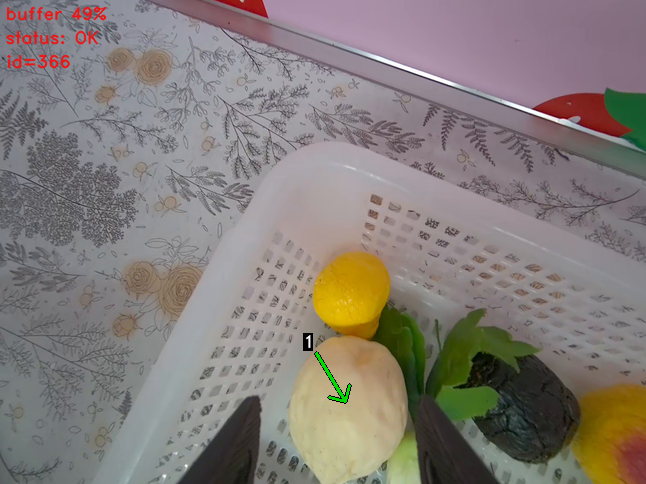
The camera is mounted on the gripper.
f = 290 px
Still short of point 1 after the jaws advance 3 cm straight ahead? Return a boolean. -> true
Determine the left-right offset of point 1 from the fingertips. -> right by 0.5 cm
